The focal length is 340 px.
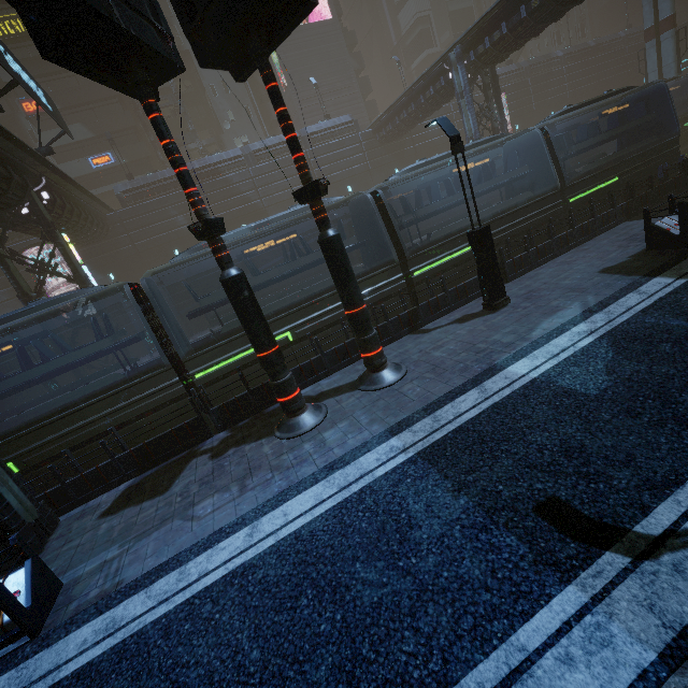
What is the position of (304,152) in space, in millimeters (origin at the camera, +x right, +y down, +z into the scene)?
(-3832, -18739, 33594)

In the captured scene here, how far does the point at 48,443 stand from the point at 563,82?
200 ft

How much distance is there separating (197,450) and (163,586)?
4.19 m

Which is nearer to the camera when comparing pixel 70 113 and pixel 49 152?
pixel 49 152

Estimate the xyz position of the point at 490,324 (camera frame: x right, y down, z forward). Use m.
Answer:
(4.18, -0.57, 9.79)

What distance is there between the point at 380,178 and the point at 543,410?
36499 mm

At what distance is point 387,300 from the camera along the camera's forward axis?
12.6 m

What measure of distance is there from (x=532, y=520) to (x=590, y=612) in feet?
3.39

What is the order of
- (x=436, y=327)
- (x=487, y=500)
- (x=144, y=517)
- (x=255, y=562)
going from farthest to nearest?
(x=436, y=327) > (x=144, y=517) > (x=255, y=562) > (x=487, y=500)

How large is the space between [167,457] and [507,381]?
28.8ft

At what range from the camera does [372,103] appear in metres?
49.2

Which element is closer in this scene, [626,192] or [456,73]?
[626,192]

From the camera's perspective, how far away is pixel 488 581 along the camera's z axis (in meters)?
3.70

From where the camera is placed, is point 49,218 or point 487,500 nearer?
point 487,500

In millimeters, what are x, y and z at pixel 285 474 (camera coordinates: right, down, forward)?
(-1159, 2584, 6805)

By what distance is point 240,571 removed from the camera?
16.5ft

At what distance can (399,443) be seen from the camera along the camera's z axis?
21.0 feet

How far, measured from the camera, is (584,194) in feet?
49.6

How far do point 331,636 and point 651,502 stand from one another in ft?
12.6

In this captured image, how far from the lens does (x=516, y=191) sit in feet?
53.5

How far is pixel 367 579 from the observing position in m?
4.21

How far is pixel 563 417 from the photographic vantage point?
18.0ft

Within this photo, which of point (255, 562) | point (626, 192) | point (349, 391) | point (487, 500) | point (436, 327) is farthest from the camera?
point (626, 192)
